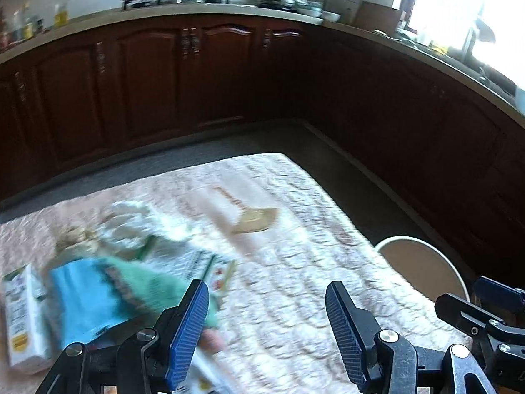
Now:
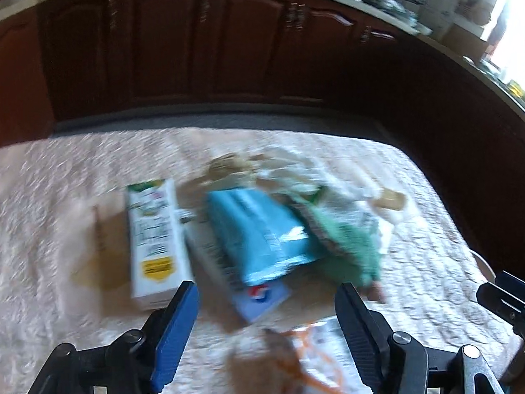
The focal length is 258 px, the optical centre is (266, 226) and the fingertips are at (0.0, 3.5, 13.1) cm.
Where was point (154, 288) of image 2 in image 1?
[19, 358]
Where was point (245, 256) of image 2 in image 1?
[65, 327]
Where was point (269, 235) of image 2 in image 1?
[81, 305]
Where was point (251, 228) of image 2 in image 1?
[69, 300]
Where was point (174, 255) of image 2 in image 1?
[29, 330]
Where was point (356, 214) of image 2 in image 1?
[188, 257]
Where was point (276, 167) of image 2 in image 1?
[117, 225]
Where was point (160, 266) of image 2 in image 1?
[21, 340]
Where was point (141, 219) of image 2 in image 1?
[11, 303]
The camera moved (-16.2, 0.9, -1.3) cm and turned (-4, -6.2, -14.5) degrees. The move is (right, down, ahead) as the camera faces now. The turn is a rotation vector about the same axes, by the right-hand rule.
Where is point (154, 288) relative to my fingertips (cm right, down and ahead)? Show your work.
In image 1: (19, 358)
Lens distortion: too large to triangulate
Estimated depth: about 18.0 cm
Right of the camera: about -8.6 cm
Down from the camera: about 4.8 cm
Offset = (right, down, depth) - fingertips = (-8.6, 4.8, 18.0) - (0.0, 3.5, 13.1) = (-8.6, 1.3, 4.9) cm
Would closing now pinch that exact spot? no
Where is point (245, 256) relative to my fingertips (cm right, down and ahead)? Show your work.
In image 1: (65, 327)
Lens distortion: too large to triangulate
Estimated depth: about 19.9 cm
Right of the camera = (x - centre x) * depth / focal length = (245 - 266) * 19.9 / 258 = -1.6 cm
Down from the camera = (y - centre y) * depth / focal length = (256 - 226) * 19.9 / 258 = 2.3 cm
Offset = (right, down, depth) - fingertips = (-1.6, 2.3, 19.9) - (0.0, 3.5, 13.1) = (-1.6, -1.2, 6.8) cm
Would closing now pinch that exact spot? no
